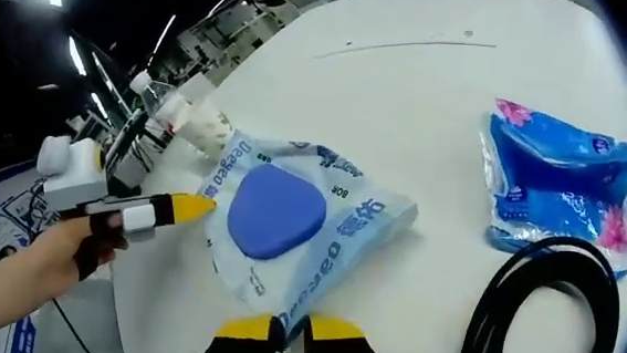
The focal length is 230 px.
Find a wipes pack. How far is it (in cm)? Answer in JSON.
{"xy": [365, 216], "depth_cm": 11.9}
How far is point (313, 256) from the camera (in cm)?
13.4
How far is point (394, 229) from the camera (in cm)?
11.1
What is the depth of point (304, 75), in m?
0.32
